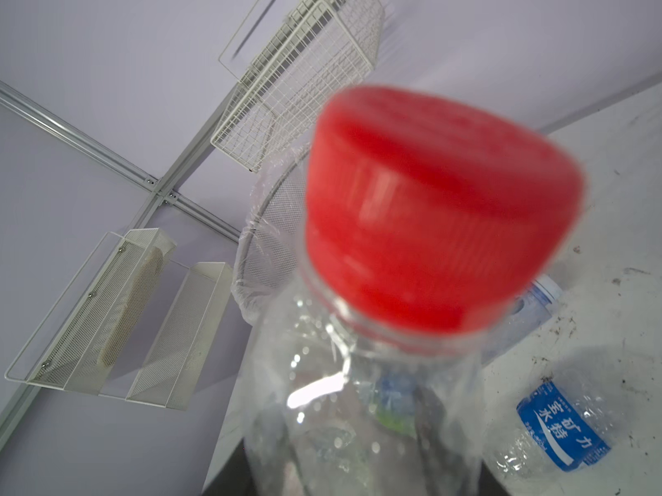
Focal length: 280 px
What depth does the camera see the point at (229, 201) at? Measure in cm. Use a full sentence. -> The point at (229, 201) sits 84.6 centimeters from the camera.
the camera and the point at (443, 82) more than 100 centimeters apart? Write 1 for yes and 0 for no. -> 0
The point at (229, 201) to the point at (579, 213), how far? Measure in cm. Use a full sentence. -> The direct distance between the point at (229, 201) and the point at (579, 213) works out to 80.8 centimeters.
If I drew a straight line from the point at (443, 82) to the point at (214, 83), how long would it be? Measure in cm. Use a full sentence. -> The distance of the point at (443, 82) from the point at (214, 83) is about 42.7 centimeters.
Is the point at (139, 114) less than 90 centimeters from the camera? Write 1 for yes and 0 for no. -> 1
